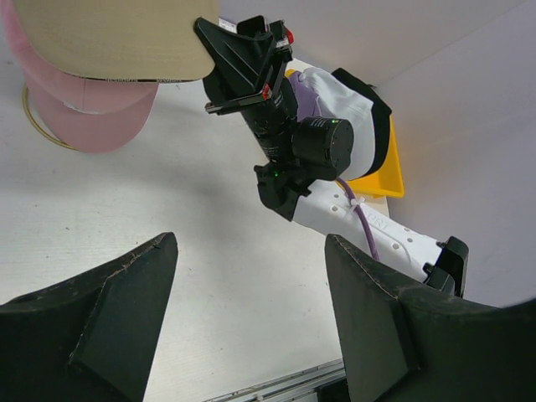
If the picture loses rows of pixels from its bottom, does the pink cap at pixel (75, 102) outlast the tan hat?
no

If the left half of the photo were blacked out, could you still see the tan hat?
no

